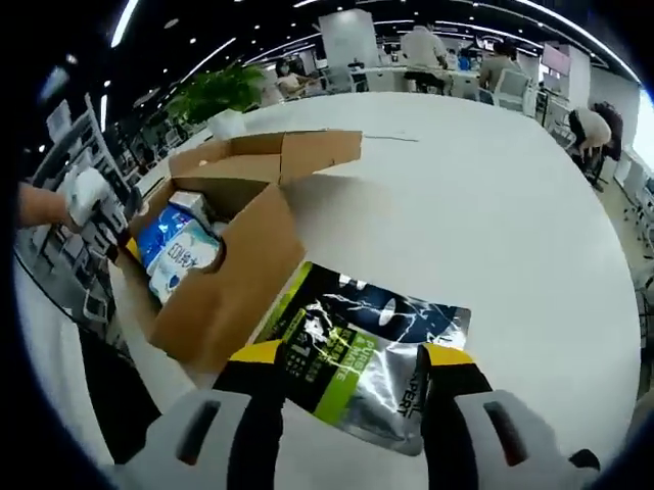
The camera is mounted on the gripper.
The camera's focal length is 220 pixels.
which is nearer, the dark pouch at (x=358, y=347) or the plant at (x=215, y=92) the dark pouch
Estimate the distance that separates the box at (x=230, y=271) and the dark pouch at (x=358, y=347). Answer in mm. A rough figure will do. roughly 110 millimetres
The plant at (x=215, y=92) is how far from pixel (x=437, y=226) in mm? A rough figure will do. roughly 793 millimetres
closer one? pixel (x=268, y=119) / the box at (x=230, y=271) the box at (x=230, y=271)
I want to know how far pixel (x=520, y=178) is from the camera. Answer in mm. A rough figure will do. roughly 261 millimetres
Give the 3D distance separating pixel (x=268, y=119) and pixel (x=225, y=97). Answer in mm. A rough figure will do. roughly 247 millimetres
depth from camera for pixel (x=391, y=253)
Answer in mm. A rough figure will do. roughly 210 millimetres
